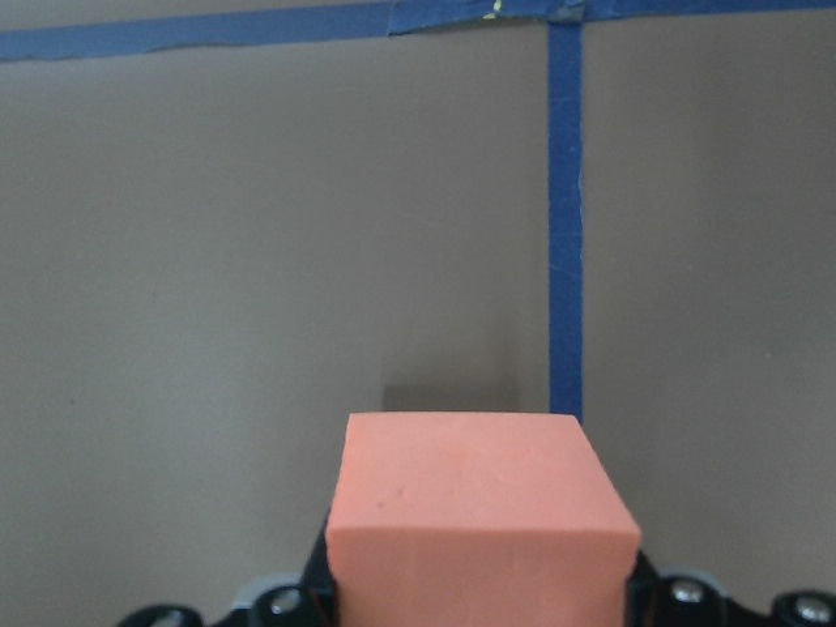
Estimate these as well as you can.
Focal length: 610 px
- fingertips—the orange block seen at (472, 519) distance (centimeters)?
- Approx. 4 centimeters.
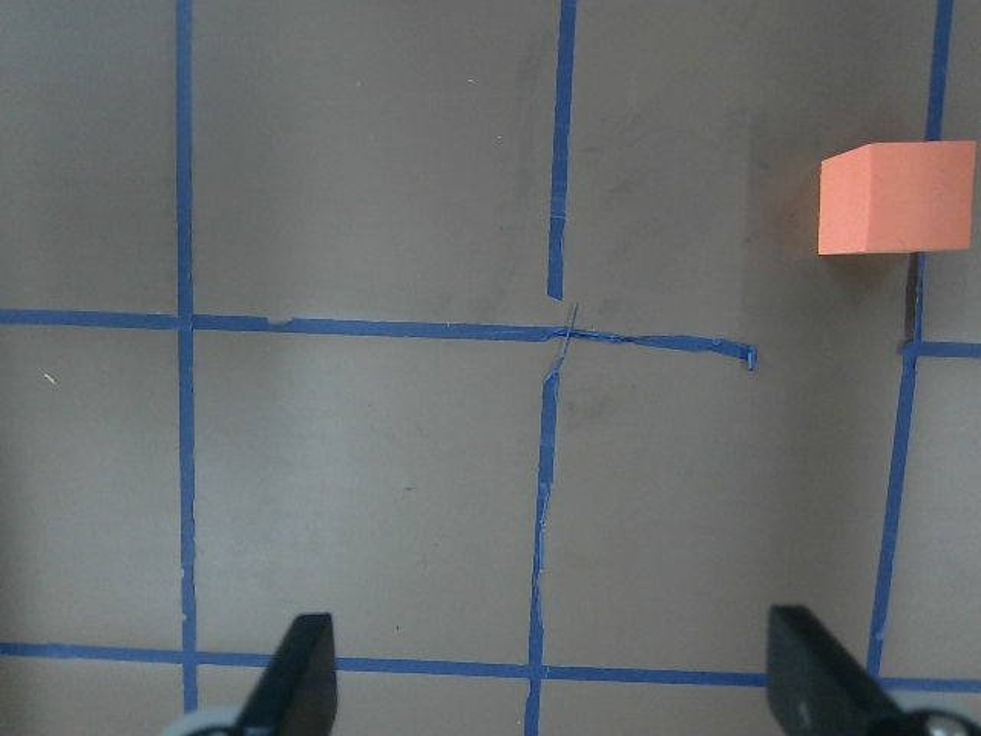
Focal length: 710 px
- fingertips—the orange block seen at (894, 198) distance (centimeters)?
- Approx. 36 centimeters.
